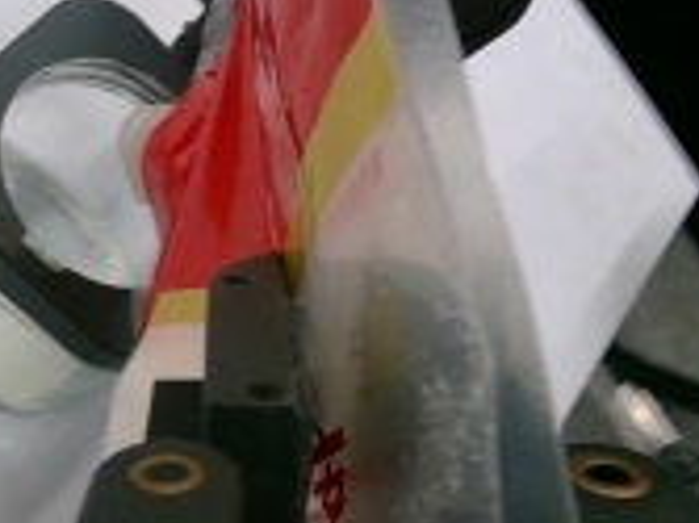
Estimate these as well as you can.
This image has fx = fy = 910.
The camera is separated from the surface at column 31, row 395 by 9.6 inches.
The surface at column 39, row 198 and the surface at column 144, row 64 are 3.1 inches apart.
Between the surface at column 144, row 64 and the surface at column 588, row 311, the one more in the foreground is the surface at column 144, row 64.
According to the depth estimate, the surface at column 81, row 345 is 7.6 inches from the camera.
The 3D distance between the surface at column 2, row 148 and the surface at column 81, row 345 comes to 1.8 inches.
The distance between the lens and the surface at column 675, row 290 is 65.7 inches.
